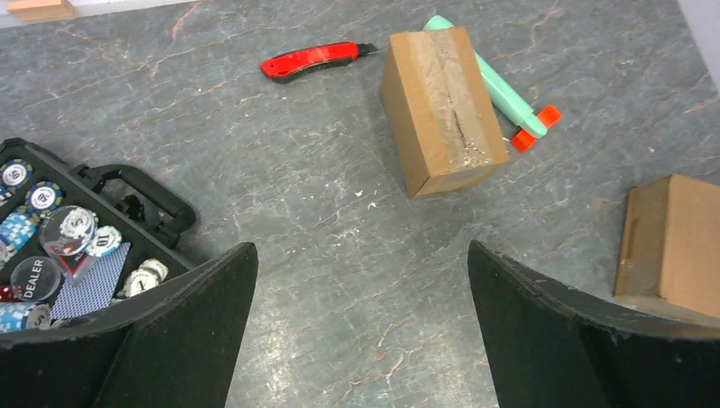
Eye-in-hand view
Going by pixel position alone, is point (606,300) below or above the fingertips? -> below
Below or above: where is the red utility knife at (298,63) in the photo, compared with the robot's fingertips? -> above
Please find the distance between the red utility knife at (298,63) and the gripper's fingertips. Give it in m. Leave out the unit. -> 0.446
